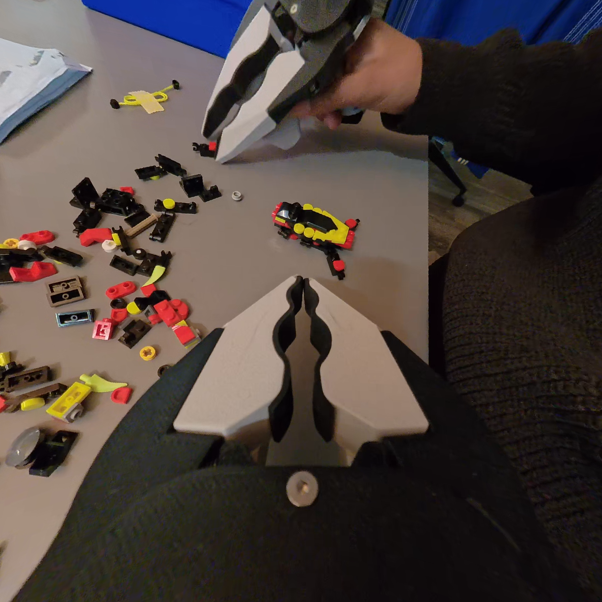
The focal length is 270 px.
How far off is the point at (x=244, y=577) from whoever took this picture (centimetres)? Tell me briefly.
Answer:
The range from the camera to the point at (x=244, y=577) is 4.0 cm.
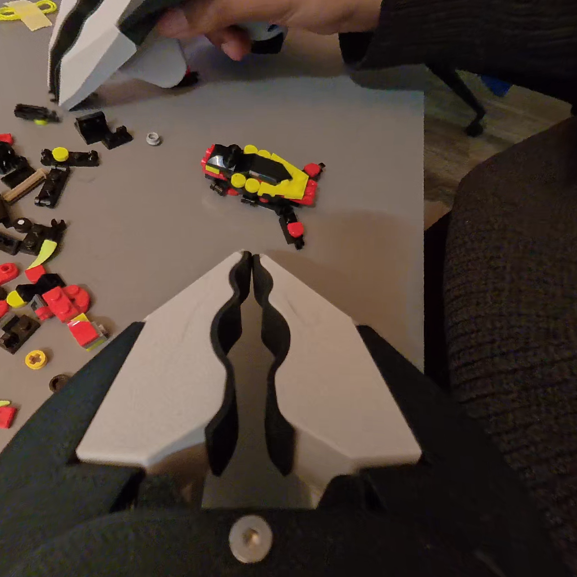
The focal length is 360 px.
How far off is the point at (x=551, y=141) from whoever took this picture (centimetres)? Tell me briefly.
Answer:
The range from the camera to the point at (x=551, y=141) is 24.6 cm.
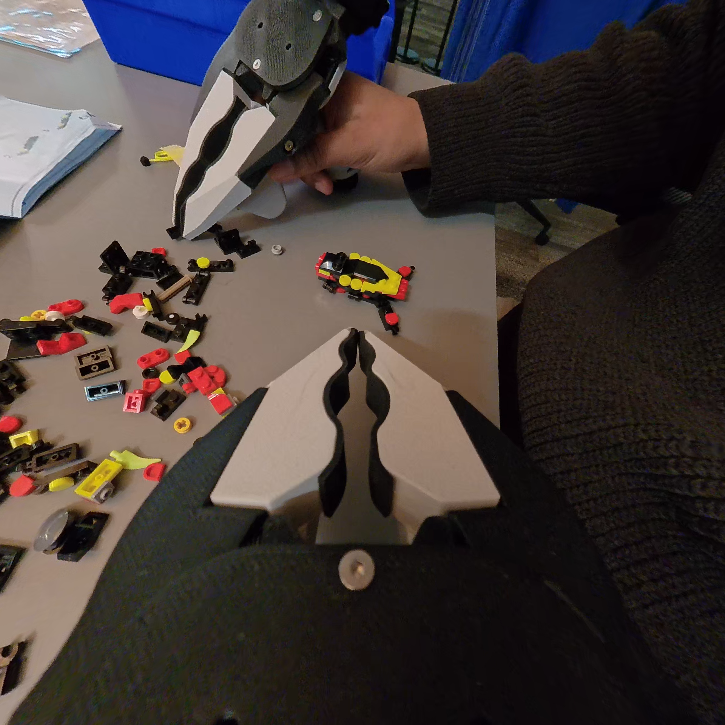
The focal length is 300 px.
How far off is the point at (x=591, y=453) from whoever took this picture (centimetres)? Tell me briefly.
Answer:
The range from the camera to the point at (x=591, y=453) is 14.3 cm.
